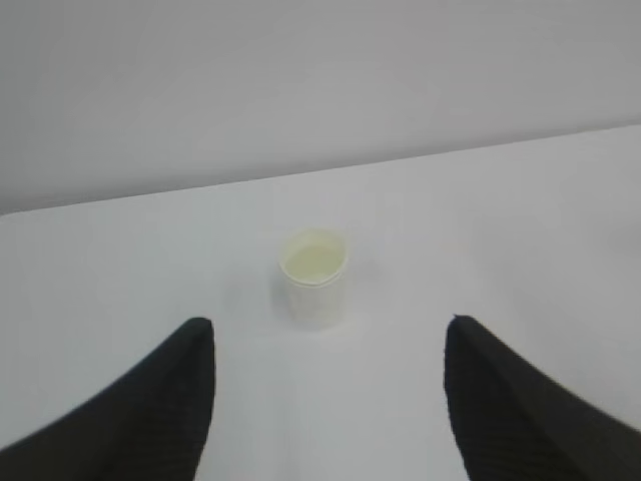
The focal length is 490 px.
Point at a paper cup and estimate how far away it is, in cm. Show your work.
Position in the image: (312, 263)
Edges: (308, 325), (315, 228)
Size in the image = sqrt((315 - 308)^2 + (325 - 228)^2) = 97 px
True size ≈ 9.9 cm
Depth = focal length * true size / size in the image = 490 * 9.9 / 97 = 50.0 cm
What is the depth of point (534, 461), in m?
0.07
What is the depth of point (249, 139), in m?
0.68
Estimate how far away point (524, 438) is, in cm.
7.7
